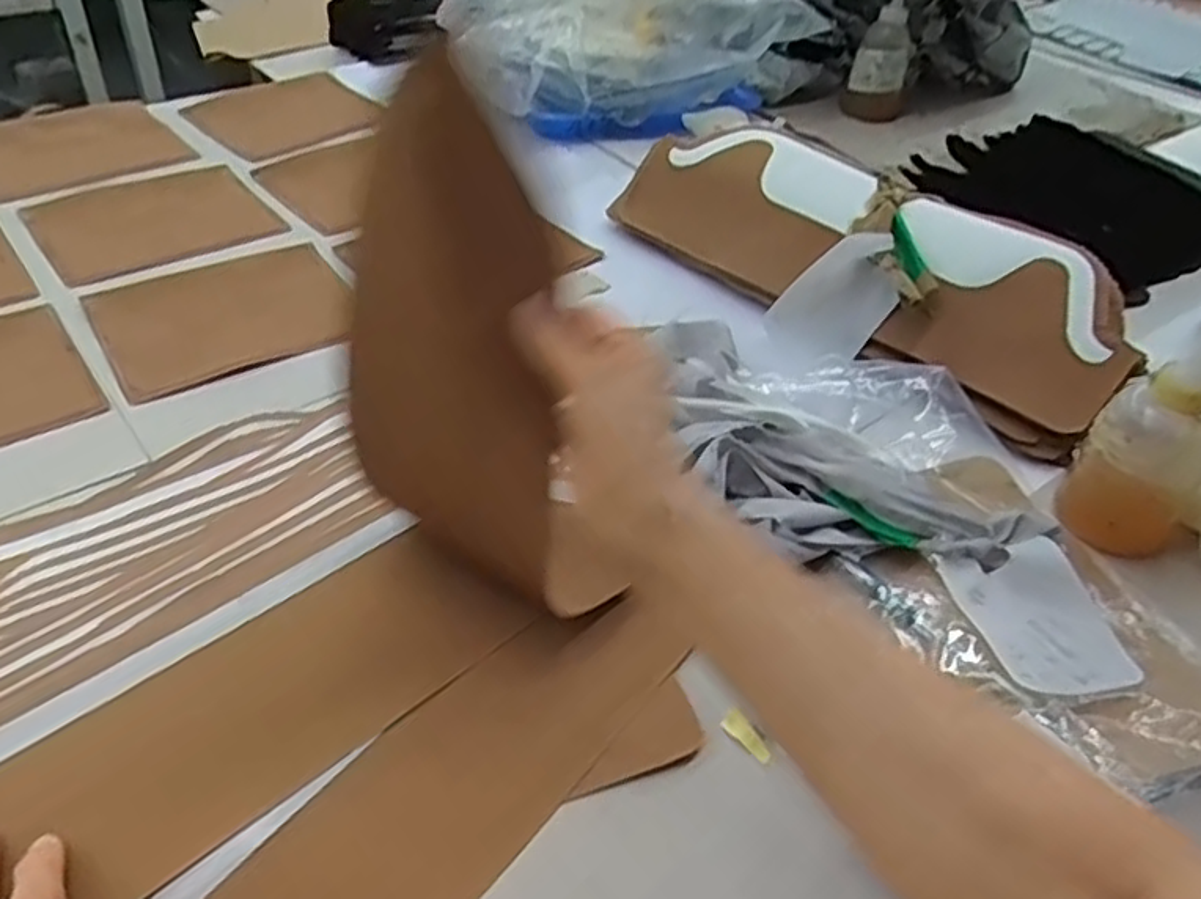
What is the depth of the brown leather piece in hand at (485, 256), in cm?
44.2
